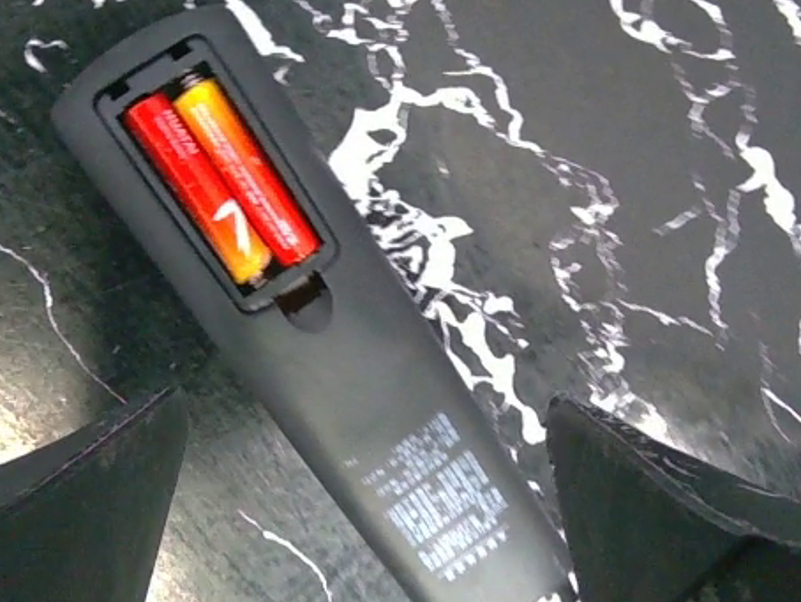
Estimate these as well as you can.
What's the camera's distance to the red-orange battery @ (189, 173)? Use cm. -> 14.5 cm
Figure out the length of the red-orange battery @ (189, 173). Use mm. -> 44 mm
